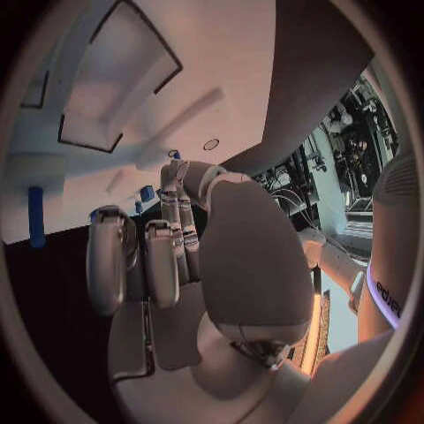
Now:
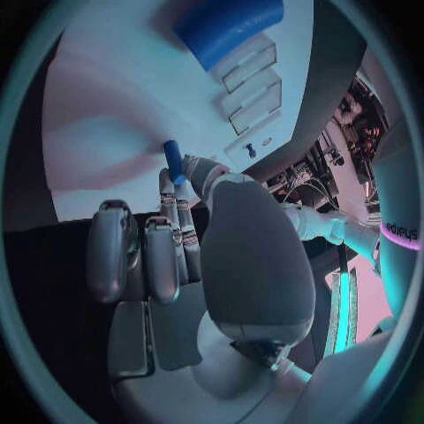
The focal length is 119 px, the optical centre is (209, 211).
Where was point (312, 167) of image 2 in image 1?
[291, 171]
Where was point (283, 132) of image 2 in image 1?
[243, 131]
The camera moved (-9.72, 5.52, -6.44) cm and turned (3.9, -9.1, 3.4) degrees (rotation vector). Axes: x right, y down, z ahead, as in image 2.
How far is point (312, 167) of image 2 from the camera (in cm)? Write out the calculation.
Match in image 1: (291, 171)
Lens distortion: too large to triangulate
Depth: about 56.3 cm
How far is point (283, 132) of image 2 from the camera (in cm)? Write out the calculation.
Match in image 1: (243, 131)
Lens distortion: too large to triangulate
Depth: about 21.4 cm
